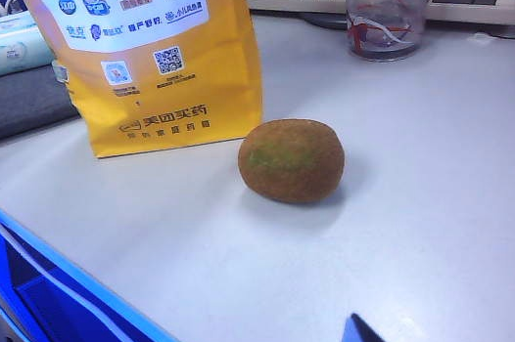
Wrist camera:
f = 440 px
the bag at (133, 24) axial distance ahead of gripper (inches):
9.5
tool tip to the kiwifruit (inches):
7.7
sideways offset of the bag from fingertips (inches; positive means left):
2.1
